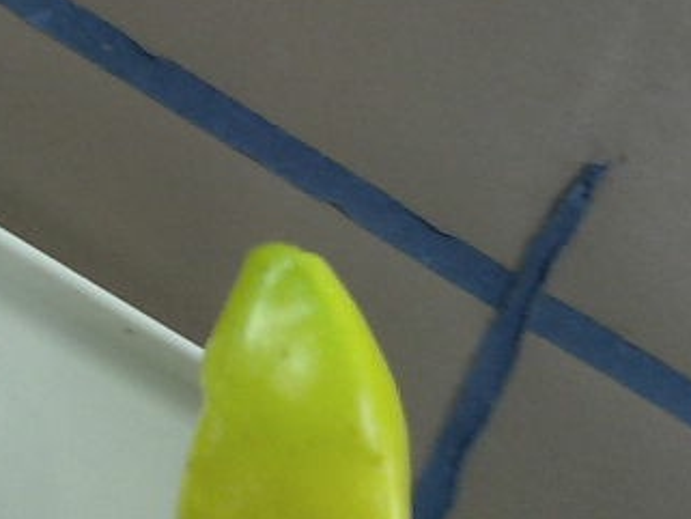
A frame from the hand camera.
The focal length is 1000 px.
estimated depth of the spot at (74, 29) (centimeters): 21
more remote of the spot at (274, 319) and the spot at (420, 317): spot at (420, 317)
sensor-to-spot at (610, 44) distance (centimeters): 25
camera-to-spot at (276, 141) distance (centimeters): 22
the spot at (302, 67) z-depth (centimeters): 23
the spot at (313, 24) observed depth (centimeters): 23
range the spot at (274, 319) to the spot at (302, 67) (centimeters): 9
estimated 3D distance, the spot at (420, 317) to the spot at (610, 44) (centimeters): 8
